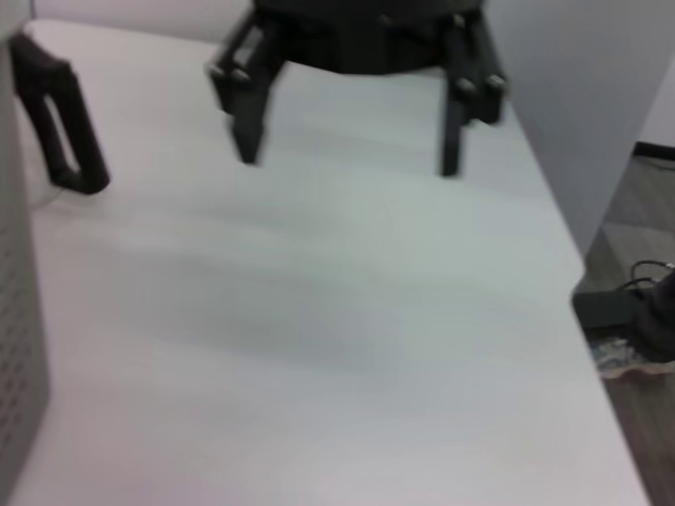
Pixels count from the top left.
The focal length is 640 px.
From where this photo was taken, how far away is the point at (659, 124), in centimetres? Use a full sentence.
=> From where the picture was taken, the point at (659, 124) is about 253.7 cm away.
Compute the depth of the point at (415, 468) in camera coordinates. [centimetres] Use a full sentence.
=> The z-distance from the camera to the point at (415, 468) is 32.0 cm.
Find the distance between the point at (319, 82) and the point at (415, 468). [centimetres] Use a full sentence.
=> The segment joining the point at (319, 82) and the point at (415, 468) has a length of 51.1 cm.
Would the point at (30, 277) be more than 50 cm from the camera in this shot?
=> no
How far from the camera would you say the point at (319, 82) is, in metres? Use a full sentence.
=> The distance from the camera to the point at (319, 82) is 0.729 m.
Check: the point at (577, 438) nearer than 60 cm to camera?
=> yes
